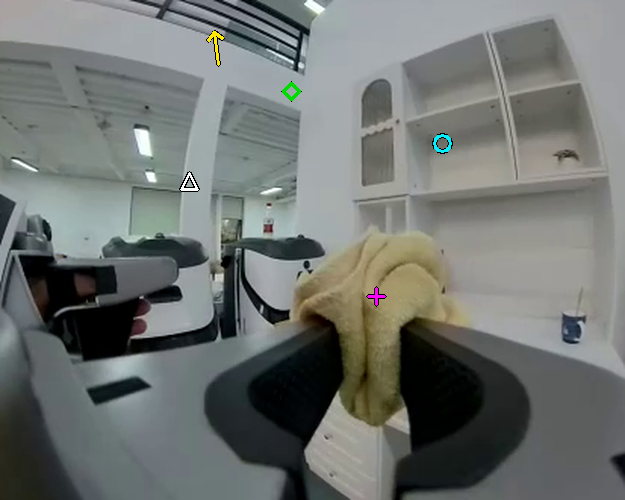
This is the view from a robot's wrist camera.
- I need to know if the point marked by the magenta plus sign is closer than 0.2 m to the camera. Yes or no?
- yes
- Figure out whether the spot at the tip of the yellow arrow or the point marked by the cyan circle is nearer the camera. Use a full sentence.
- Between the point marked by the cyan circle and the spot at the tip of the yellow arrow, the lens is nearest to the point marked by the cyan circle.
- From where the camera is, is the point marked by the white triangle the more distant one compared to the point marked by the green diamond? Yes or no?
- no
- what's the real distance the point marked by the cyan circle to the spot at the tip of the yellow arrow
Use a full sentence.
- From the point marked by the cyan circle to the spot at the tip of the yellow arrow it is 2.63 m.
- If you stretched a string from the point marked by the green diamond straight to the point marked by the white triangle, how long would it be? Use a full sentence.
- The vector from the point marked by the green diamond to the point marked by the white triangle has a length of 1.32 m.
